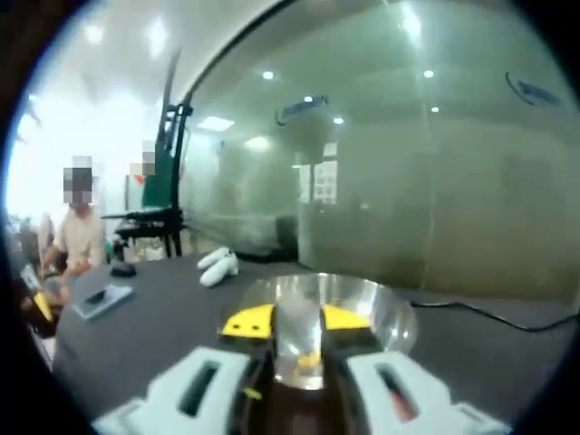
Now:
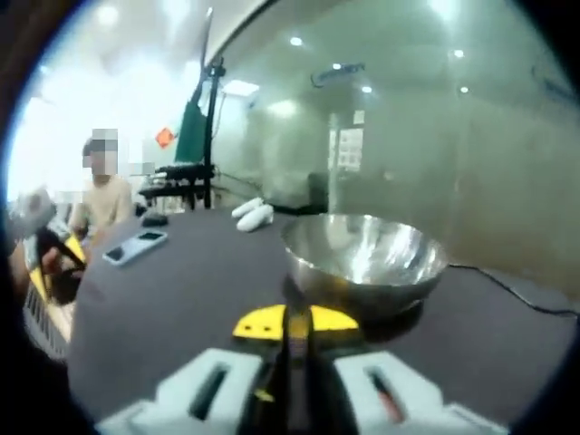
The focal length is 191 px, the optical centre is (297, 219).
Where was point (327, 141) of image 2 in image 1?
[296, 180]
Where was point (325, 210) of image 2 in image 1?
[296, 256]
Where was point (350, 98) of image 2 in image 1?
[317, 132]
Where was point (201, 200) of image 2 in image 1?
[173, 243]
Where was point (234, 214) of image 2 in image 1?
[199, 265]
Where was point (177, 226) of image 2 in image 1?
[145, 277]
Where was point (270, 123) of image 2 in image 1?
[238, 164]
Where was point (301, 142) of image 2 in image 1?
[268, 183]
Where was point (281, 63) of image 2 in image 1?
[248, 99]
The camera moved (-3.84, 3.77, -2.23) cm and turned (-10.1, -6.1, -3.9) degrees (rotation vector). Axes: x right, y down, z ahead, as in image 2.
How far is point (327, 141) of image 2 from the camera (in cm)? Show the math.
Same point in image 1: (296, 180)
Lens distortion: too large to triangulate
Depth by eye ≈ 62.4 cm
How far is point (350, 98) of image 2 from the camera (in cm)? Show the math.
Same point in image 1: (317, 132)
Lens distortion: too large to triangulate
Depth by eye ≈ 51.4 cm
